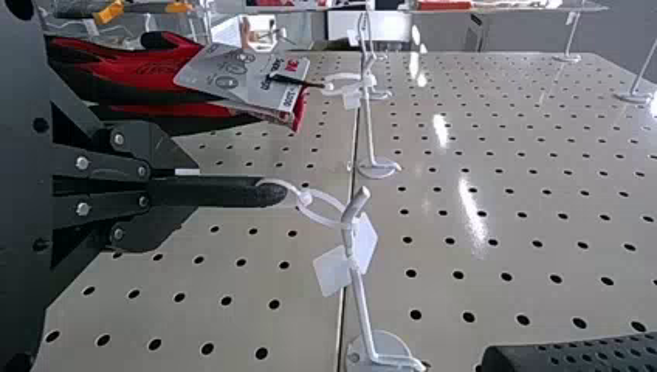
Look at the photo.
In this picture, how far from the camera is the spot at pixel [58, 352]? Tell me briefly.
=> The z-distance from the camera to the spot at pixel [58, 352] is 6.9 in.
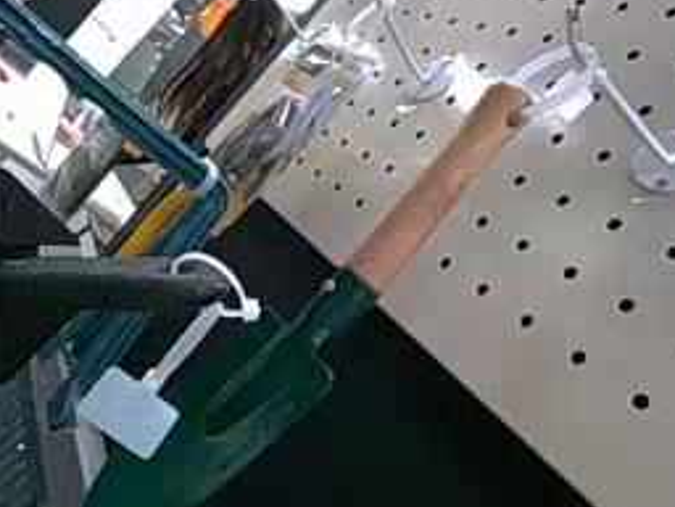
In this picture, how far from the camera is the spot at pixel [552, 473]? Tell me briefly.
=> The z-distance from the camera to the spot at pixel [552, 473] is 9.1 in.
